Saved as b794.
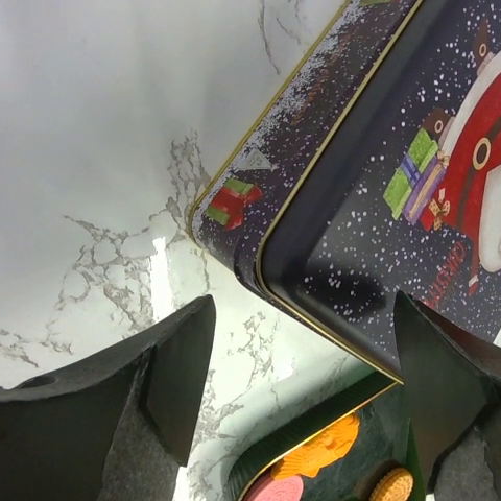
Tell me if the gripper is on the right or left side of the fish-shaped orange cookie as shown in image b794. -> left
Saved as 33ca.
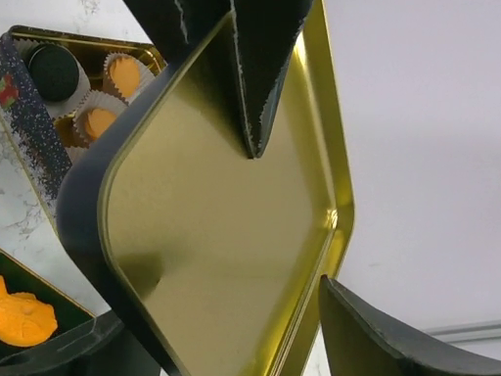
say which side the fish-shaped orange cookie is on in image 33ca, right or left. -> left
